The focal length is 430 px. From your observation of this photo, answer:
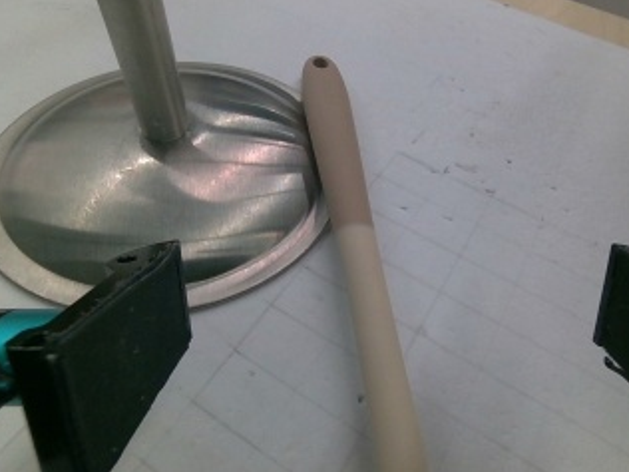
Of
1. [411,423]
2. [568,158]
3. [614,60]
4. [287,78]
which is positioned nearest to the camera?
[411,423]

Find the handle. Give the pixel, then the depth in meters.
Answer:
[365,257], 0.148 meters

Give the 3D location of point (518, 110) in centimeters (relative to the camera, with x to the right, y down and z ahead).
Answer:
(11.3, -7.0, 23.1)

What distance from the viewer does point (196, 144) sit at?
187 millimetres

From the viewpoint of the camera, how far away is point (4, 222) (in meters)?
0.166

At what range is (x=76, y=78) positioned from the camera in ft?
0.745

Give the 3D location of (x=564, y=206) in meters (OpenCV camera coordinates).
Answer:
(0.114, -0.014, 0.189)

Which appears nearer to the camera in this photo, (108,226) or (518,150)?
(108,226)

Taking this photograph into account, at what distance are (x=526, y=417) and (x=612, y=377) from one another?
1.47 inches

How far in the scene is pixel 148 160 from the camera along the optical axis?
0.603 feet

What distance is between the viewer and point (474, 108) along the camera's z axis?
0.756 feet

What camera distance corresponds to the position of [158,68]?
0.496 ft

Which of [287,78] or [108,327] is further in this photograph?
[287,78]

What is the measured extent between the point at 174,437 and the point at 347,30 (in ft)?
0.805

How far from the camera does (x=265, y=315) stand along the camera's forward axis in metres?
0.151

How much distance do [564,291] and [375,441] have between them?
0.096 meters

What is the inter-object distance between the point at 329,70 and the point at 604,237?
0.489 ft

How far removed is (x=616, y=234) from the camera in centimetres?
18.0
